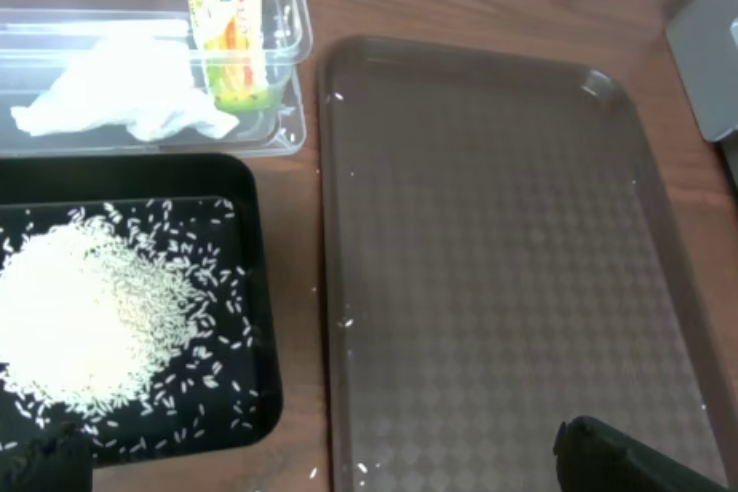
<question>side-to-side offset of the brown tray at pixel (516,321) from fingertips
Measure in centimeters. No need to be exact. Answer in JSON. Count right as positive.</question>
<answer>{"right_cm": 14}</answer>
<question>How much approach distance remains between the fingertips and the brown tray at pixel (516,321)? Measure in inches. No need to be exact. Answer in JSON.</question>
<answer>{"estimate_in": 10}</answer>
